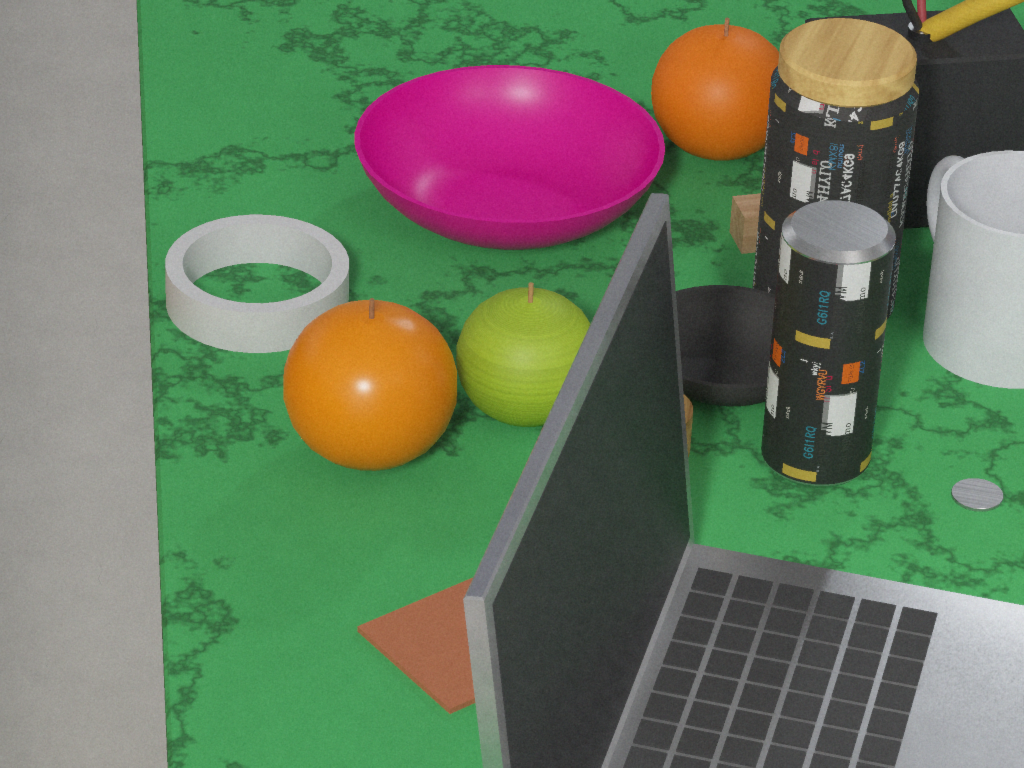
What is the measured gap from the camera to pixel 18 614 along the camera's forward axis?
2904 mm

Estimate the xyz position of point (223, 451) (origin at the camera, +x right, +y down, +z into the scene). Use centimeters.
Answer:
(-13.9, 3.2, 175.0)

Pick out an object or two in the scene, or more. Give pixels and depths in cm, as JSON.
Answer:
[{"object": "coin", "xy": [977, 495], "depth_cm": 174.0}]

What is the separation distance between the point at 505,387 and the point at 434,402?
47 millimetres

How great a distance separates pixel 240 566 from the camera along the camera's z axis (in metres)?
1.675

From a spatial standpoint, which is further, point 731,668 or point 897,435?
point 897,435

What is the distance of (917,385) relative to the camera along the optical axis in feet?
5.969

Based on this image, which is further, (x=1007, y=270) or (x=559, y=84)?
(x=559, y=84)

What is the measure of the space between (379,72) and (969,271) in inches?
16.58

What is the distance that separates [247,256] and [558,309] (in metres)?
0.213

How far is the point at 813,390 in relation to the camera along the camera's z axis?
1.708 metres

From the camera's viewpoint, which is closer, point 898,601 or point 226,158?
point 898,601

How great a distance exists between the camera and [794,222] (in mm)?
1687

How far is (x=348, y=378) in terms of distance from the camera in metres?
1.693

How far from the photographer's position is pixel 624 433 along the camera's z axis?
1534 mm

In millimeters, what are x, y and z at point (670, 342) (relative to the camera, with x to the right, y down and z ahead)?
(70, -18, 1607)

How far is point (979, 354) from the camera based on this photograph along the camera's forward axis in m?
1.814

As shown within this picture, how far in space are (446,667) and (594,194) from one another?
1.349ft
